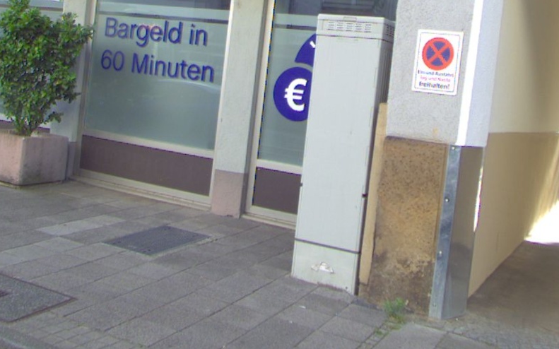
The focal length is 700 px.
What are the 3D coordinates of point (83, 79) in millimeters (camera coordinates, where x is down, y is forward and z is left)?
(-1045, 7844, 2248)

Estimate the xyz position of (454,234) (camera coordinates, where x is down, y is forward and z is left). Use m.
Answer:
(0.36, 4.60, -1.12)

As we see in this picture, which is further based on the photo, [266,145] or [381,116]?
[266,145]

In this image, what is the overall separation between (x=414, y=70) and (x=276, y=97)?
2306mm

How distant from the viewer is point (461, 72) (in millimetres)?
4578

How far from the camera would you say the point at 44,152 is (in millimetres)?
7256

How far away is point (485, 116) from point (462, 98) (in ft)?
0.81

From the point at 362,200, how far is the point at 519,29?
2.24 m

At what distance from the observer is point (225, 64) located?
6.95m

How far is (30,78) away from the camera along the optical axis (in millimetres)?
7210

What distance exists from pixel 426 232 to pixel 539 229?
514 cm

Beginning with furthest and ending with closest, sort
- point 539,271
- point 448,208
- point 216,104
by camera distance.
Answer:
point 216,104 > point 539,271 > point 448,208

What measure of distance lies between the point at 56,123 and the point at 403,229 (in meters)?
4.70

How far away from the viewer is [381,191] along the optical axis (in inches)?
189

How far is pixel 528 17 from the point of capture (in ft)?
20.9

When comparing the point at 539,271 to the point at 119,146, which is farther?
the point at 119,146

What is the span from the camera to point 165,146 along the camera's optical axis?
738cm

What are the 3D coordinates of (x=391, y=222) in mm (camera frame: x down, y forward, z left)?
(308, 4798, -747)

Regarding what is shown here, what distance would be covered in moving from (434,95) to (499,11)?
70 cm

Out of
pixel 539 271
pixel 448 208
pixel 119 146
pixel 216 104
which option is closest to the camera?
pixel 448 208

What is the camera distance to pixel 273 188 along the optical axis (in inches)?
270

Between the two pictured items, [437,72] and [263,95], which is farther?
[263,95]

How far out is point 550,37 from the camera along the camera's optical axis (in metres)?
8.16
